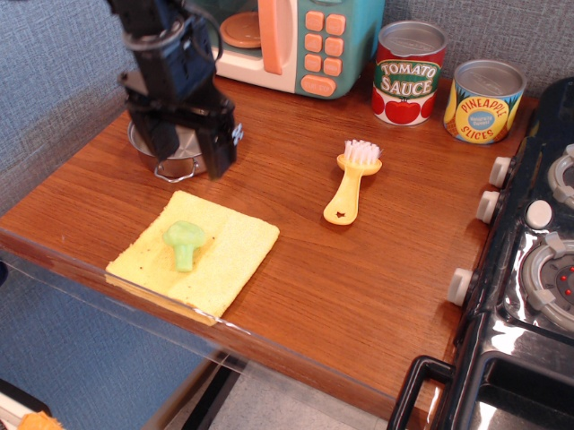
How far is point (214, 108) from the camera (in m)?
0.355
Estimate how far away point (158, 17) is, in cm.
32.6
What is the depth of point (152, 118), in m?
0.406
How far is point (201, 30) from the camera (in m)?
0.362
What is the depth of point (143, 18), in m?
0.327
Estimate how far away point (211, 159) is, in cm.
38.4
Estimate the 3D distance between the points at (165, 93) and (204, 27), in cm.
5.1
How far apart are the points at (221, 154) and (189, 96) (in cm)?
5.0
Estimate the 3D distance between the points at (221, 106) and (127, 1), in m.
0.082
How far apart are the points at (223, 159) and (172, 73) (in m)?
0.076
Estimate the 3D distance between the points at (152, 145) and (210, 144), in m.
0.068
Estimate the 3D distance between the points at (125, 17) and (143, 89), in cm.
6.3
